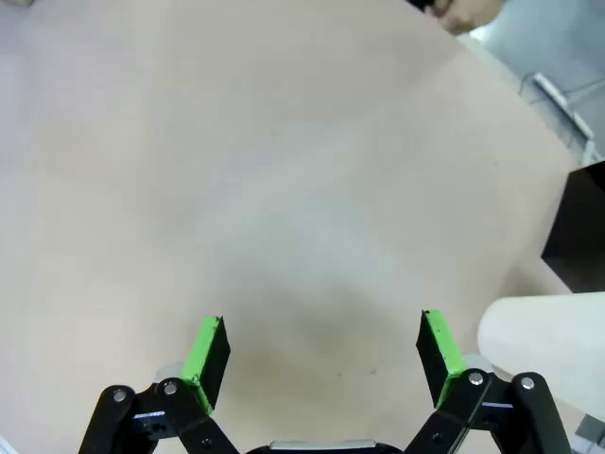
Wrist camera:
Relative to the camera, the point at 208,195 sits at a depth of 24.7 cm.
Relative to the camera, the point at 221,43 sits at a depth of 25.9 cm.
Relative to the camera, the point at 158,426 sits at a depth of 8.7 cm.
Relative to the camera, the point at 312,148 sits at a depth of 25.9 cm.
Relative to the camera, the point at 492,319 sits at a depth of 24.8 cm.
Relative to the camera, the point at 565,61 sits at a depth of 138.2 cm.
